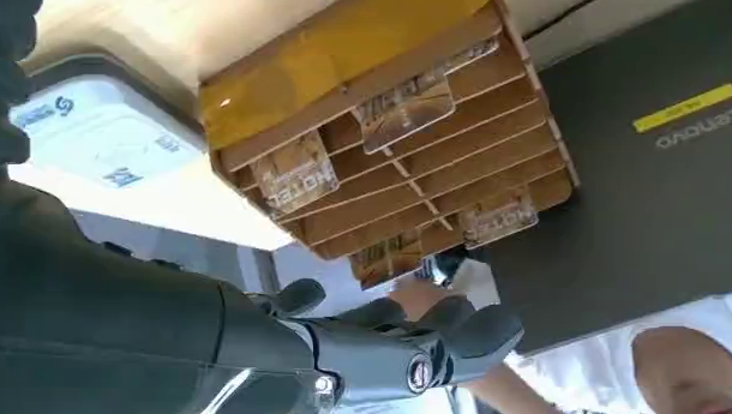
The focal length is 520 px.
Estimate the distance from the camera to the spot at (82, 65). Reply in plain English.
That's 11.6 inches.
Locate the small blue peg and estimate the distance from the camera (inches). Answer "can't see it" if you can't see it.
can't see it
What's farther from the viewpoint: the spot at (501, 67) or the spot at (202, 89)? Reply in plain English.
My answer is the spot at (202, 89).
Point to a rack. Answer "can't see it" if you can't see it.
(352, 46)
